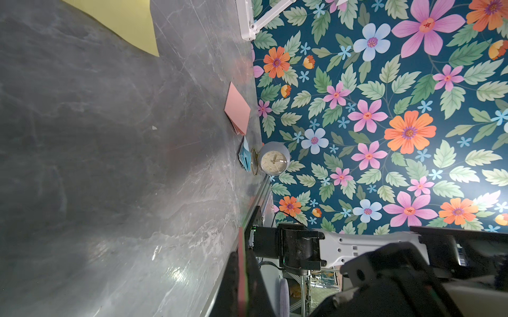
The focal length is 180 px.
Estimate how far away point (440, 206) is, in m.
0.566
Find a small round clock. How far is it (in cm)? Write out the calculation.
Position in the image: (272, 157)
Edge pixels: (262, 170), (285, 146)
Size in pixels = sqrt((285 - 262)^2 + (170 - 146)^2) = 33 px
Real size ≈ 8.7 cm
Distance = focal length * real size / size in pixels = 180 * 8.7 / 33 = 47.5 cm
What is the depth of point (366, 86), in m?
0.535
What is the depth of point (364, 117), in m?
0.560
